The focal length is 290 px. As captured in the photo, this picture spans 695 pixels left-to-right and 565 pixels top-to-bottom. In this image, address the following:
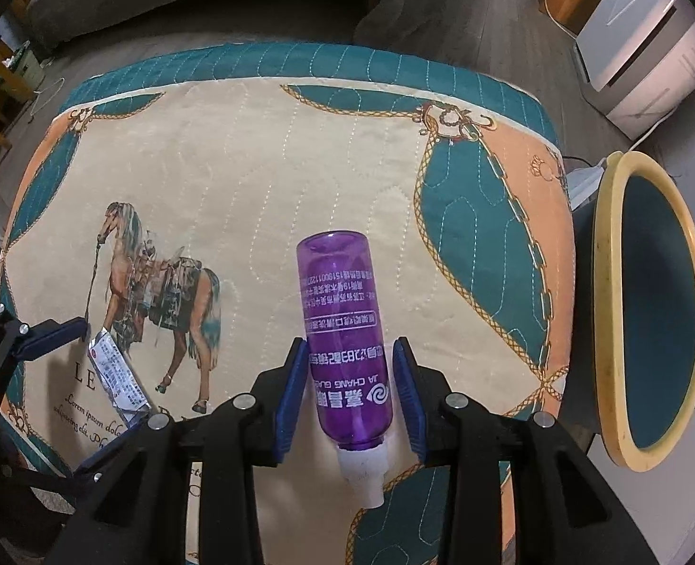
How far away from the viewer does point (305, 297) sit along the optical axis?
0.389 feet

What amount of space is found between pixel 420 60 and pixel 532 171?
107mm

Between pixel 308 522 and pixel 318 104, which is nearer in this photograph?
pixel 308 522

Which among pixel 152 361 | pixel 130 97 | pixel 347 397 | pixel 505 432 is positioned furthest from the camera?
pixel 130 97

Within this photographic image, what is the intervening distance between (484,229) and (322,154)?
0.318ft

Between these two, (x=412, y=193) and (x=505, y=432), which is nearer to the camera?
(x=505, y=432)

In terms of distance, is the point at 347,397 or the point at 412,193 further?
the point at 412,193

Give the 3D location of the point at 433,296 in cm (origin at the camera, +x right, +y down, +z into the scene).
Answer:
(4.1, 0.7, 13.6)

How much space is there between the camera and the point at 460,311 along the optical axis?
134 mm

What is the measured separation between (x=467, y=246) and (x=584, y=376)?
0.109 m

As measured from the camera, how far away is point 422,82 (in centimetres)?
15.1

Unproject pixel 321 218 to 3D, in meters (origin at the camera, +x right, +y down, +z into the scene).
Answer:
(-0.013, -0.032, 0.145)

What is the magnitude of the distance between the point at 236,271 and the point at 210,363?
49 mm

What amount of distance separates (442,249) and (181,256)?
13.9 centimetres

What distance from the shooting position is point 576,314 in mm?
138

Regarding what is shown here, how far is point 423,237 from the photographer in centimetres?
14.1

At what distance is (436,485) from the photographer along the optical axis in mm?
116

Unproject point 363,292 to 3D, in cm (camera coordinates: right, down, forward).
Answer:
(0.6, 0.4, 11.4)

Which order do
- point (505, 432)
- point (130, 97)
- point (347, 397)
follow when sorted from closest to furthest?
point (505, 432) → point (347, 397) → point (130, 97)

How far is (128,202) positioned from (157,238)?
0.141 feet

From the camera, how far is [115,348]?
12.5 centimetres

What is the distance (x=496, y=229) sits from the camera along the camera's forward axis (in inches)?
5.55

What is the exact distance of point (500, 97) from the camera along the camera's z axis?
0.508ft
